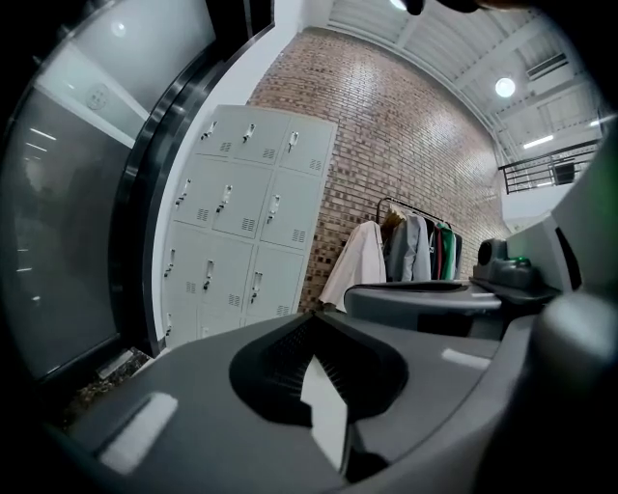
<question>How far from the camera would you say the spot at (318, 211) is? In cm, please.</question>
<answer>Looks like 81.8 centimetres.</answer>
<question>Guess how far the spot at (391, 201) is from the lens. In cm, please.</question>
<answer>Maybe 114.6 centimetres.</answer>
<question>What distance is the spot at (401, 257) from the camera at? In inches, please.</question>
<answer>Maybe 40.5 inches.</answer>
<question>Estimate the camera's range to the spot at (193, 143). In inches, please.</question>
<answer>Approximately 26.9 inches.</answer>
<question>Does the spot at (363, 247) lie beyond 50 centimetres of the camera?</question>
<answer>Yes</answer>
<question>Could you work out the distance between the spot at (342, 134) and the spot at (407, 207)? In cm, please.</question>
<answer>About 97.2 centimetres.</answer>
